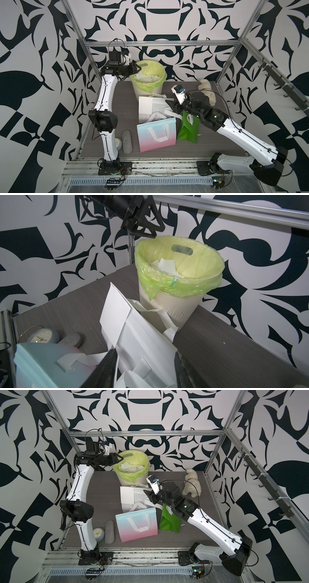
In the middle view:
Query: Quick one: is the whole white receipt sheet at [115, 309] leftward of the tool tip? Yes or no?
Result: yes
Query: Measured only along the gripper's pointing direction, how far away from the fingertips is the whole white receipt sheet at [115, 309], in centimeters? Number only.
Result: 14.9
